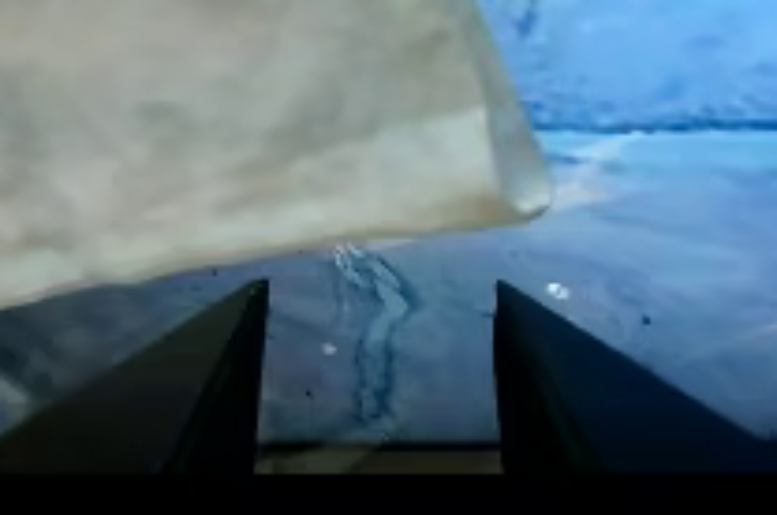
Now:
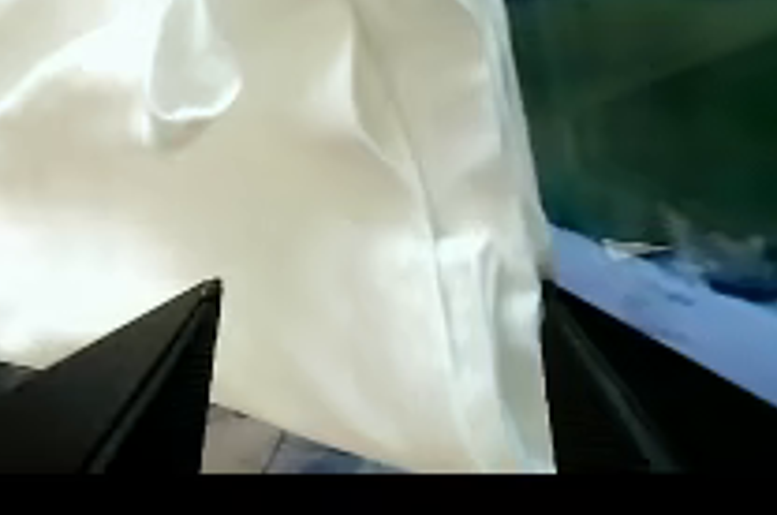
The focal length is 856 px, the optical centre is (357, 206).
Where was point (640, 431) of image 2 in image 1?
on the gripper
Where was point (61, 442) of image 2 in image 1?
on the gripper
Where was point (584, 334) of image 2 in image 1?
on the gripper
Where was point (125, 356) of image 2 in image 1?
on the gripper
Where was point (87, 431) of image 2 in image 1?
on the gripper
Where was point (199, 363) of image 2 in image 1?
on the gripper
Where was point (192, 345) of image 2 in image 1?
on the gripper
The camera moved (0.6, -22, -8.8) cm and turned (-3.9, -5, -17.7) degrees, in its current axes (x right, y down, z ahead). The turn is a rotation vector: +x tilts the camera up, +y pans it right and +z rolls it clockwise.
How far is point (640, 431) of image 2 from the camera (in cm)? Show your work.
In image 1: it moves with the camera, so can't triangulate
Depth ≈ 11.9 cm
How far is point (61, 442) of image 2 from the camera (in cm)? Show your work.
In image 1: it moves with the camera, so can't triangulate
Depth ≈ 10.3 cm
